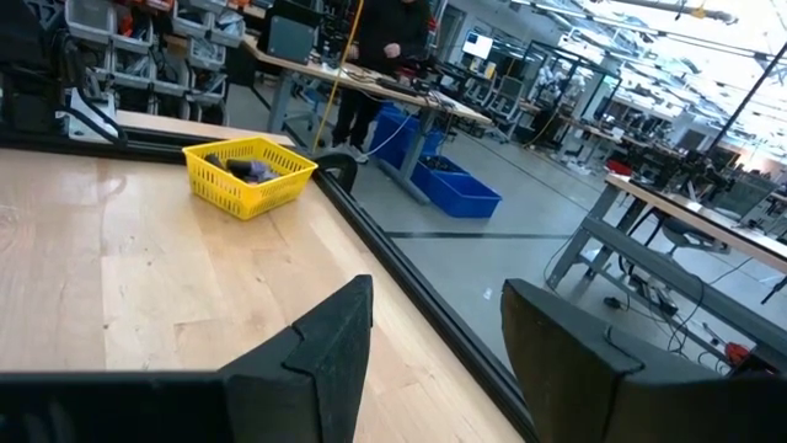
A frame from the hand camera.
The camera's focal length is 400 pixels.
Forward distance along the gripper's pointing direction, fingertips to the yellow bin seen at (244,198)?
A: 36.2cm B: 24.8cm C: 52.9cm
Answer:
A
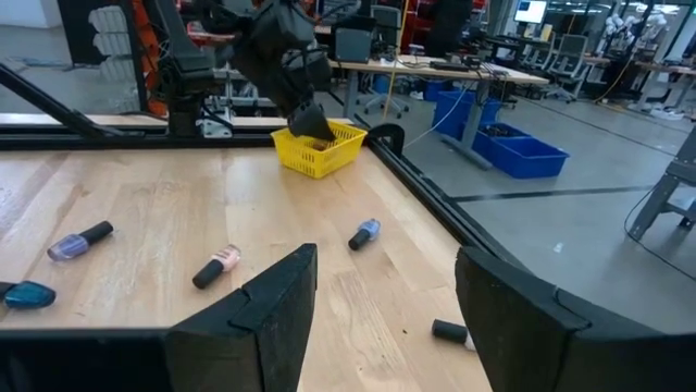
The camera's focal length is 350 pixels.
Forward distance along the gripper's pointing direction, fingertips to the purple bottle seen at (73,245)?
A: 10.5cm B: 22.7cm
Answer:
B
